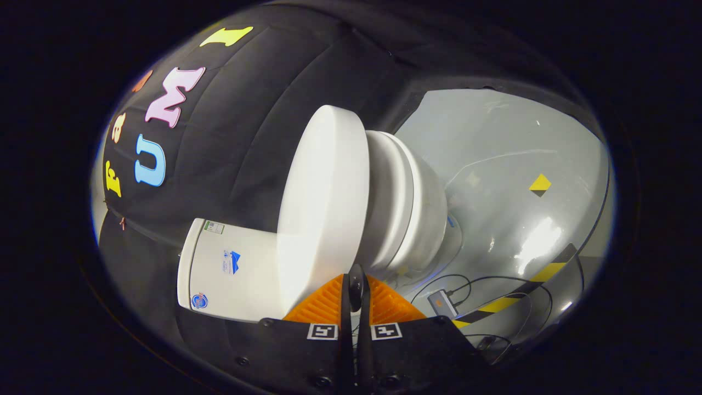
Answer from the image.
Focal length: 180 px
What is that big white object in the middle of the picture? It looks like a white toilet with its lid raised.
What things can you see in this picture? toilet, black fabric wall, colourful letters, grey floor, striped tape, cables, gripper
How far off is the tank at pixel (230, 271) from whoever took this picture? 358 mm
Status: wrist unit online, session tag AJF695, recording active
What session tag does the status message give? The session tag is AJF695.
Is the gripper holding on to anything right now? No, its orange fingers look closed together with nothing visible between them.
